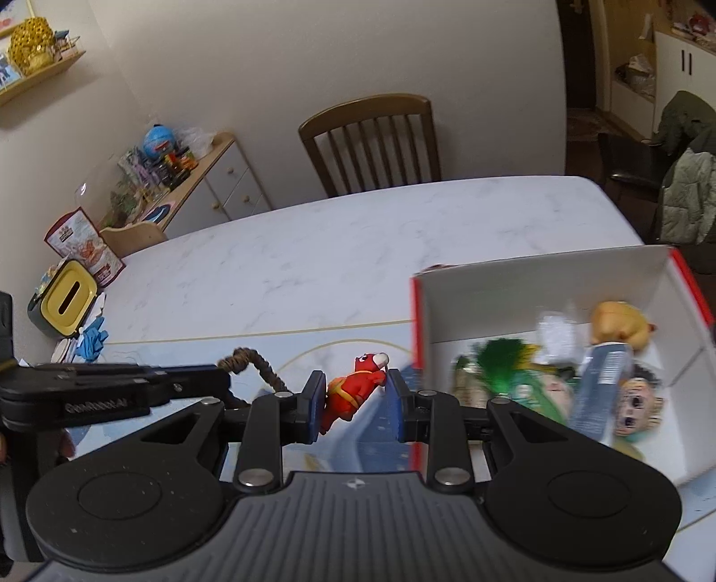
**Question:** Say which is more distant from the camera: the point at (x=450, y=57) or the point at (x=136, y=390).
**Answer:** the point at (x=450, y=57)

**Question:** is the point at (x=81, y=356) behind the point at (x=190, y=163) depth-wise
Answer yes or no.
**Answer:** no

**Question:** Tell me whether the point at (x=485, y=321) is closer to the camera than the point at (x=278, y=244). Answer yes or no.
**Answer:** yes

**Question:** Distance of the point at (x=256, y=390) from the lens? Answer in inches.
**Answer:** 15.4 inches

